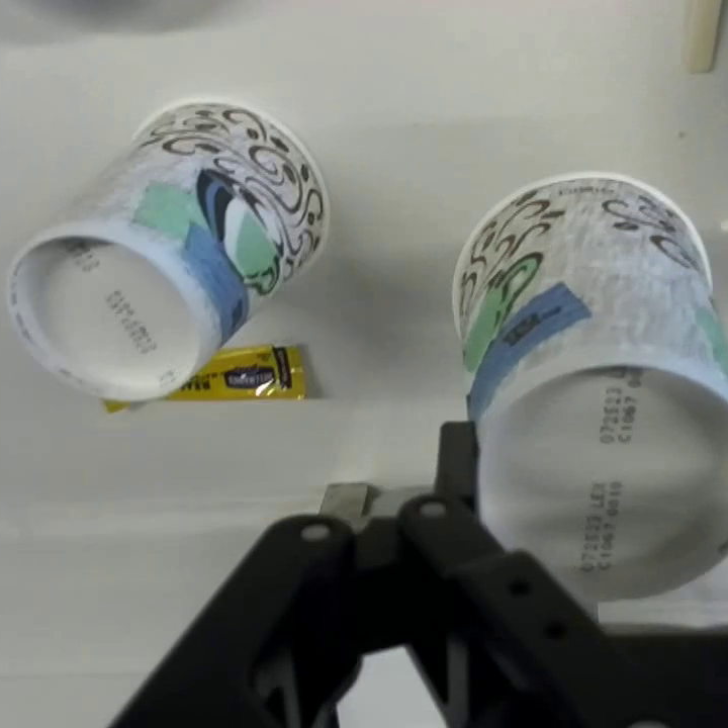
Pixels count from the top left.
Operator: I need the width of the paper cup located at (193, 229). Give it in inches.
Robot: 2.5
Operator: how far away is the yellow packet located at (256, 372) from the paper cup located at (193, 229)
Give it in inches.
Robot: 5.5
Operator: What size is the paper cup located at (193, 229) along its longest edge, in inches?
Robot: 5.2
Operator: Checking: how far is the paper cup located at (193, 229) from my camera right now, in inches?
Robot: 9.3
